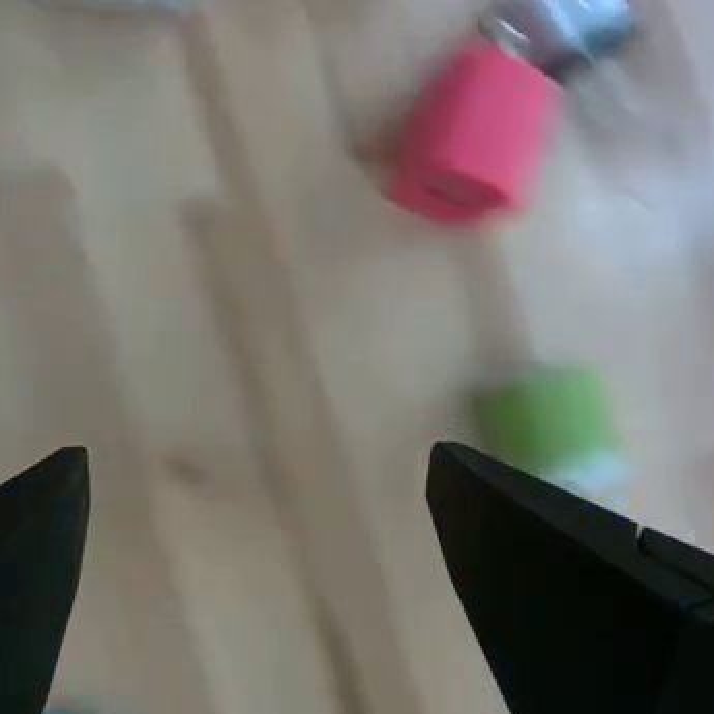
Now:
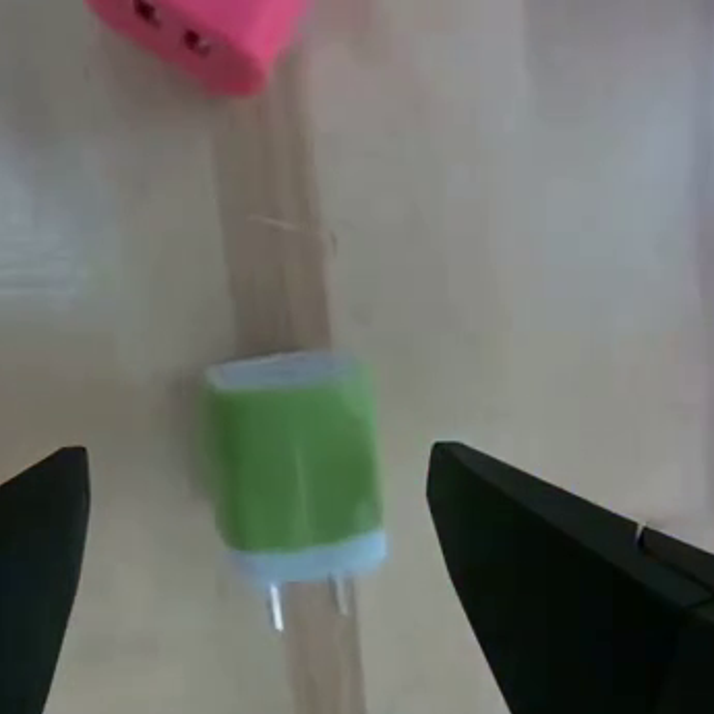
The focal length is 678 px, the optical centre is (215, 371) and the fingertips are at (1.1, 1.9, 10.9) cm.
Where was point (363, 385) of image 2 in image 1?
[585, 379]
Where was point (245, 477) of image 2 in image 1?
[529, 437]
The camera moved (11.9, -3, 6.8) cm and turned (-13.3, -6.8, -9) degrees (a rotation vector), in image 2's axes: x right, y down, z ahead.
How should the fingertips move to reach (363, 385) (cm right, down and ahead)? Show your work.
Match in image 1: (585, 379)
Lens distortion: small
With the camera's turn undone = (585, 379) rotated by (13.3, 6.8, 9) degrees = (710, 285)
Disparity in x = 710 - 363 = 347 px
Pixels from centre = 710 - 215 = 495 px
Depth = (focal length × move right - pixels from centre × move ahead) / disparity = (678 × 11.9 - 495 × 6.8) / 347 = (8068.2 - 3366) / 347 = 4702.2 / 347 = 13.6 cm
Right of the camera = (x - centre x) × depth / focal length = (363 - 215) × 13.6 / 678 = 3.0 cm
Down from the camera = (y - centre y) × depth / focal length = (385 - 371) × 13.6 / 678 = 0.3 cm
From the fingertips = (right, down, depth) - fingertips = (3.0, 0.3, 13.6) - (1.1, 1.9, 10.9) = (1.9, -1.6, 2.7) cm
If I closed now, would that point be between the fingertips? no
